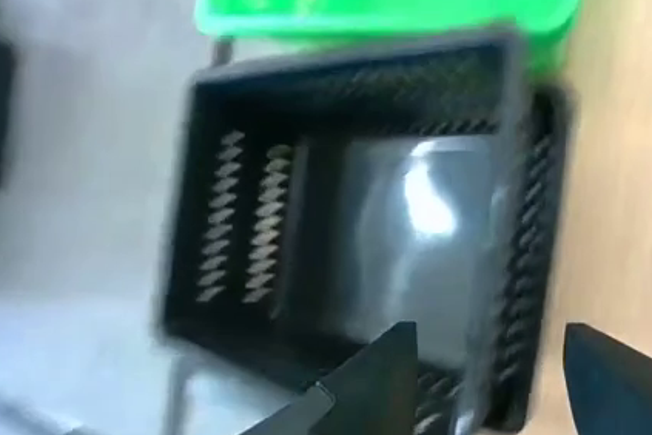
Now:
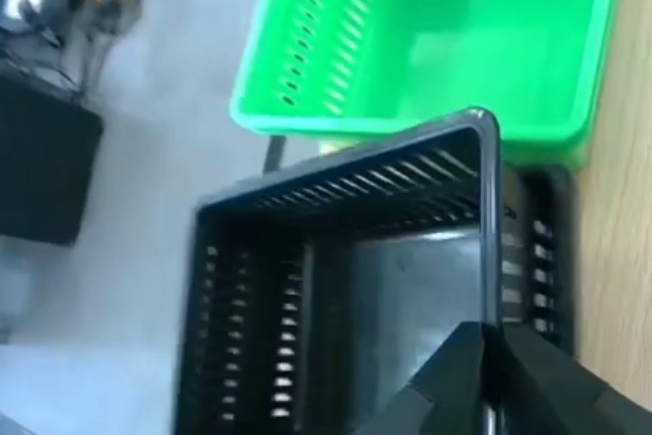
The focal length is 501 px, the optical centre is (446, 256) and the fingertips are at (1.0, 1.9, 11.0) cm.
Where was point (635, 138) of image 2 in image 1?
[613, 30]
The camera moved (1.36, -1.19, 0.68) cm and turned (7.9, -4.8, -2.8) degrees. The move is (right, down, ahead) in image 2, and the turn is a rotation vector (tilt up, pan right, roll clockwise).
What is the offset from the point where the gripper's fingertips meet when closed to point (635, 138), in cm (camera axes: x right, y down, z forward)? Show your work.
In image 1: (613, 30)
Lens distortion: small
Corrected for the turn = (613, 30) rotated by (-7.9, 4.8, 2.8) degrees = (661, 112)
Shift in x = 661 - 635 = 26 px
Pixels from centre = 661 - 446 = 215 px
Depth = (focal length · move right - pixels from centre · move ahead) / shift = (501 · 1.36 - 215 · 0.68) / 26 = (681.36 - 146.2) / 26 = 535.16 / 26 = 20.6 cm
Right of the camera = (x - centre x) · depth / focal length = (635 - 446) · 20.6 / 501 = 7.8 cm
Down from the camera = (y - centre y) · depth / focal length = (138 - 256) · 20.6 / 501 = -4.9 cm
Offset = (right, down, depth) - fingertips = (7.8, -4.9, 20.6) - (1.0, 1.9, 11.0) = (6.8, -6.8, 9.6) cm
Between the fingers? no
